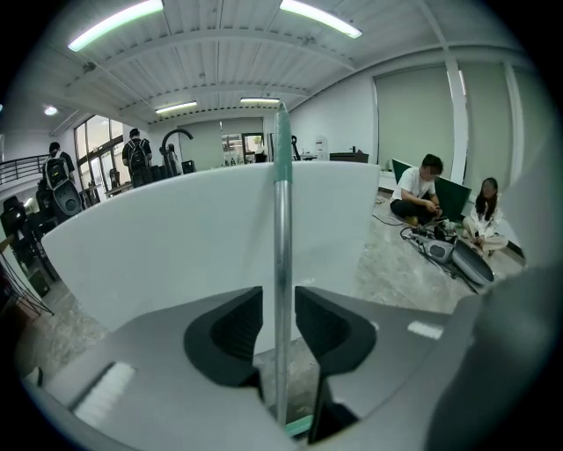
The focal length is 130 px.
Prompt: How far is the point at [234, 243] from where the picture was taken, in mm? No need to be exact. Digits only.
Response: 150

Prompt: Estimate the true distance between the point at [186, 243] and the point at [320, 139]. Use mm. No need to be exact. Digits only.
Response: 4111

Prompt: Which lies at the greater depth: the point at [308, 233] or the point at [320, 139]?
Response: point at [320, 139]

